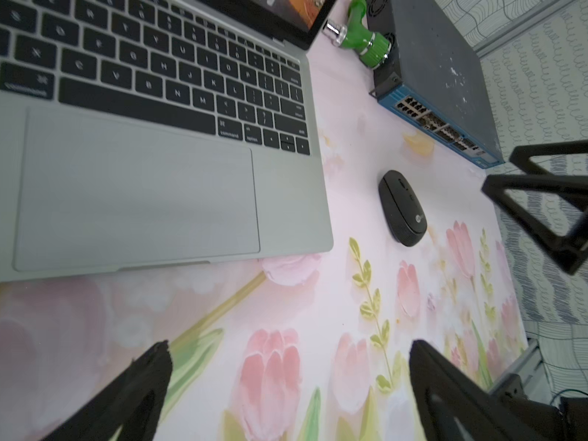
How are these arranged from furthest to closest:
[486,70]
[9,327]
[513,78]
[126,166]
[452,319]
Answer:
[486,70] → [513,78] → [452,319] → [126,166] → [9,327]

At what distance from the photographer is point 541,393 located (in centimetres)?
55.3

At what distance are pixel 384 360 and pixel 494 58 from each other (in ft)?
2.862

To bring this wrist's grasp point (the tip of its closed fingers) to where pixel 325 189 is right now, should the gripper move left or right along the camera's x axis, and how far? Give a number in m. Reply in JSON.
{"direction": "right", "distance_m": 0.035}

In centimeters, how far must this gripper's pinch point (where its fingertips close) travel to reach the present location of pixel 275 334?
11.6

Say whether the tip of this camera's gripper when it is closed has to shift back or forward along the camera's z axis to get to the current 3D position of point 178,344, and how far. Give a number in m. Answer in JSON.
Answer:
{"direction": "forward", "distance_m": 0.066}

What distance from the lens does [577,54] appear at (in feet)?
1.916

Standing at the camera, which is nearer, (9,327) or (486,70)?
(9,327)

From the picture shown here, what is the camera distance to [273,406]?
19.3cm

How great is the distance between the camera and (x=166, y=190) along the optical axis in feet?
0.551

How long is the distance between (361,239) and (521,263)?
0.630m

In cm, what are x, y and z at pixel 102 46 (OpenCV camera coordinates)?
(-12.7, -10.8, 15.9)

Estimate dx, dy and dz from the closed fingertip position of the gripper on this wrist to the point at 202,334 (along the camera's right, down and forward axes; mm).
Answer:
(-62, 26, 76)

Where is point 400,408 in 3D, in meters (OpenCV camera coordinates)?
(0.118, 0.194, 0.279)

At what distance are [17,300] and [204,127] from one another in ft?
0.474

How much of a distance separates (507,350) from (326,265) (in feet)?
1.640

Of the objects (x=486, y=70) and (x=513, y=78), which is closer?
(x=513, y=78)

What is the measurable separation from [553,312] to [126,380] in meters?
0.870

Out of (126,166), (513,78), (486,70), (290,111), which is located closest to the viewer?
(126,166)

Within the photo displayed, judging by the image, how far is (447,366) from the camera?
79 mm

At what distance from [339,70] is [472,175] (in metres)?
0.446

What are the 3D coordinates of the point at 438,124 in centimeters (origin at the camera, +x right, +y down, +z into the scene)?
(26.2, -16.3, 44.8)

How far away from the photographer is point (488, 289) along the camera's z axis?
0.502 meters

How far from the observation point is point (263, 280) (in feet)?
0.682

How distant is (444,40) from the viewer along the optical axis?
512 millimetres

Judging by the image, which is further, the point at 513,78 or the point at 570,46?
the point at 513,78

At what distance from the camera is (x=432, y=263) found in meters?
0.387
